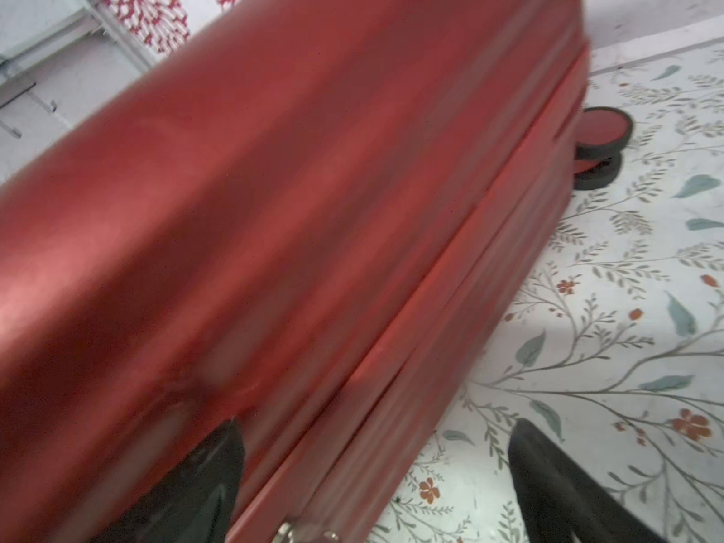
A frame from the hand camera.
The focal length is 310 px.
fingers to the seam zipper at column 415, row 301 forward along the approach axis (inches) ... 2
L/R of the seam zipper at column 415, row 301 w.r.t. gripper ... right
